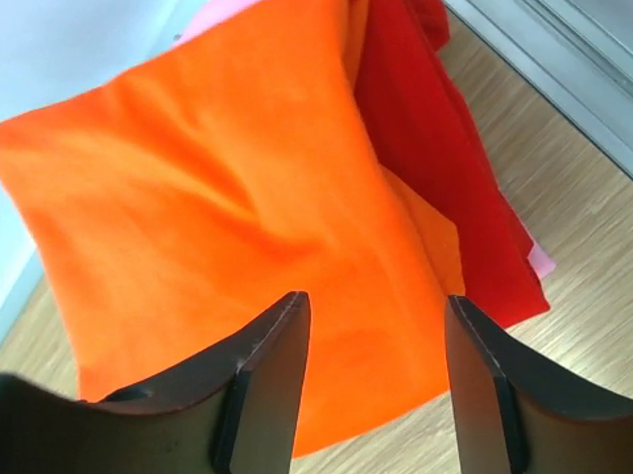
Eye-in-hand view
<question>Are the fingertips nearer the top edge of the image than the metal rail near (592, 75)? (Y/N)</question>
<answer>N</answer>
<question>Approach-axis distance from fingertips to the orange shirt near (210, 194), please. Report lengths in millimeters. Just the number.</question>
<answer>92</answer>
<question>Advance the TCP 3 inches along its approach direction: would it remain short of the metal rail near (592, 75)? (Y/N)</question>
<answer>Y</answer>
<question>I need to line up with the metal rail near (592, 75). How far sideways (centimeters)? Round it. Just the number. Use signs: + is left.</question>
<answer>-11</answer>
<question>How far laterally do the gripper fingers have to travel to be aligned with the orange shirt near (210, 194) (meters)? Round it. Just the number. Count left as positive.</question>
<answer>+0.08</answer>
